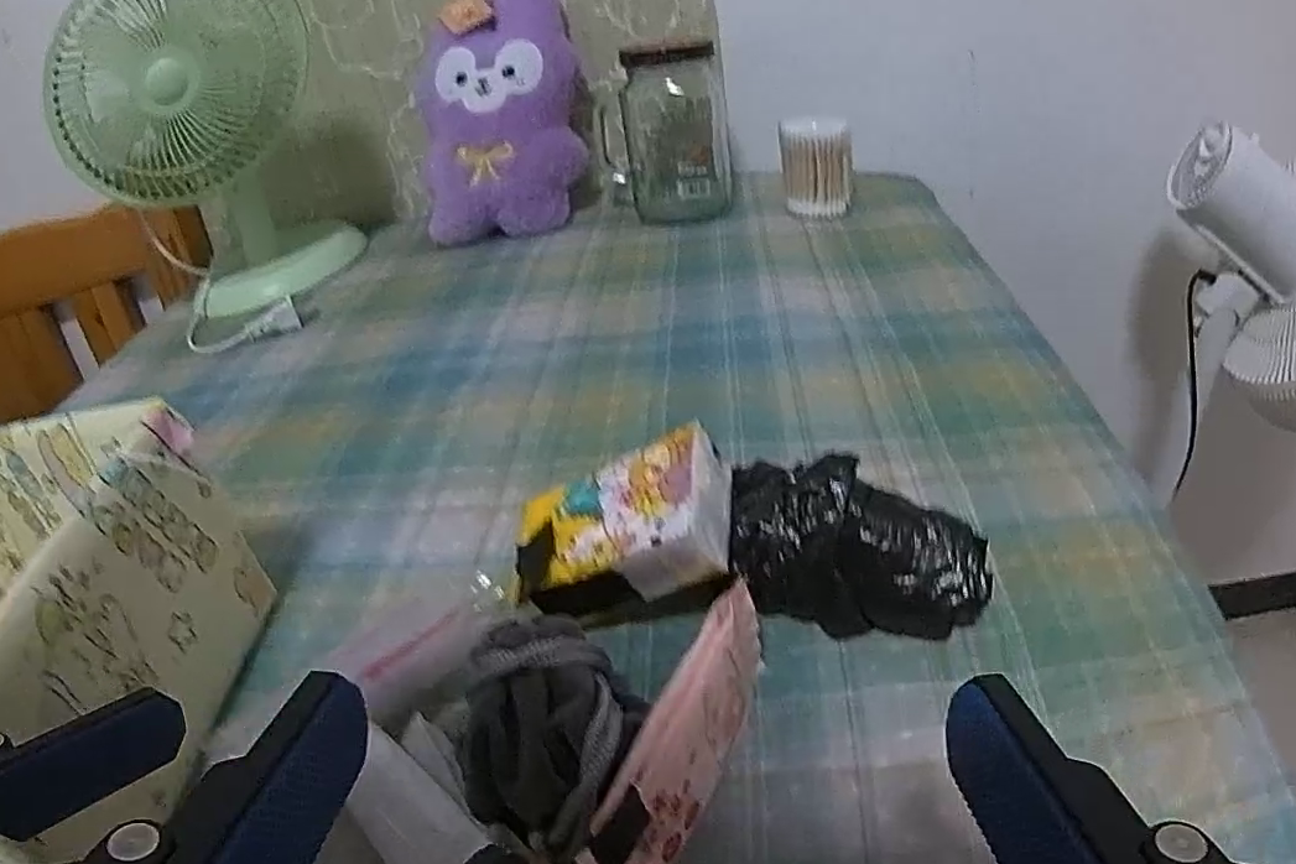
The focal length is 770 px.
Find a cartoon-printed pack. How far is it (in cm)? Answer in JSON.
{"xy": [638, 522], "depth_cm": 23.4}
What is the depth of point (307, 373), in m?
0.450
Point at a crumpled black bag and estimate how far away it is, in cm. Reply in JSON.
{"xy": [860, 560], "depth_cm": 22.7}
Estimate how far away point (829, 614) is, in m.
0.237
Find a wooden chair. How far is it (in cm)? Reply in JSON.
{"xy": [6, 324], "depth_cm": 73.4}
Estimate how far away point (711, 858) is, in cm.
18.4
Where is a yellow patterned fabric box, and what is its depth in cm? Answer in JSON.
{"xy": [43, 586], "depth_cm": 15.8}
